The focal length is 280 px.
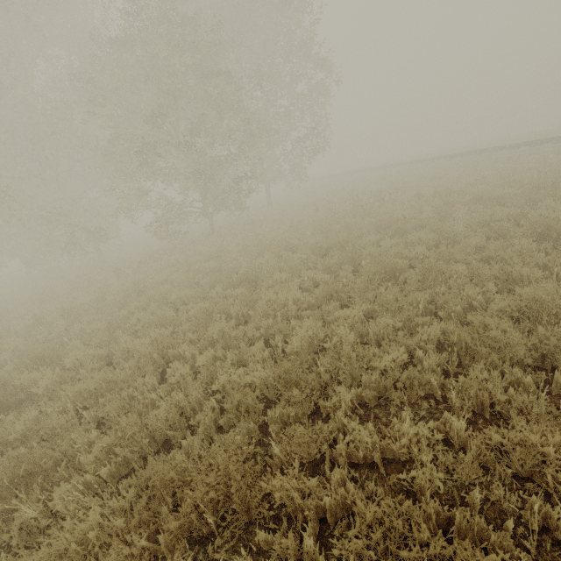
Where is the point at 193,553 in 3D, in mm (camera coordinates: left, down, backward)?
(823, 2576, -2646)

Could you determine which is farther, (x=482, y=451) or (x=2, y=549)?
(x=2, y=549)

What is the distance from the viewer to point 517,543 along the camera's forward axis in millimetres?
2328

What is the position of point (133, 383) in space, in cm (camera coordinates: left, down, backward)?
(277, 194, -529)

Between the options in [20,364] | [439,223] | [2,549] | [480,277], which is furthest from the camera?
[439,223]

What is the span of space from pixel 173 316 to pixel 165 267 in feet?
19.5

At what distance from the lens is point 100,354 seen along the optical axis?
265 inches

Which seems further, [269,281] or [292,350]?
[269,281]

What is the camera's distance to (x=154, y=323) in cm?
766

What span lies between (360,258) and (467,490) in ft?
20.5

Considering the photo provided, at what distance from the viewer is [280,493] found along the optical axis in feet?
8.80

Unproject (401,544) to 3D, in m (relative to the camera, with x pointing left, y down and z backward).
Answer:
(-0.99, 2.15, -2.29)

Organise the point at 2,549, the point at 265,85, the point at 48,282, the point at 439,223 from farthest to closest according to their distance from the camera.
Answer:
the point at 265,85
the point at 48,282
the point at 439,223
the point at 2,549

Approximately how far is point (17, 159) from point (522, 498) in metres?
27.2

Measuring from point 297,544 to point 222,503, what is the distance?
84 centimetres

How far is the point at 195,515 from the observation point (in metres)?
2.66

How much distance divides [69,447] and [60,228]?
16290 millimetres

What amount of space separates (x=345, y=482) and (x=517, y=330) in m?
3.12

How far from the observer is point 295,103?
21.6m

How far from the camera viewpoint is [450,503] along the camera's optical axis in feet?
8.80

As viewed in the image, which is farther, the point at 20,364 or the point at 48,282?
the point at 48,282

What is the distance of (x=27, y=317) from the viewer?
10773 mm
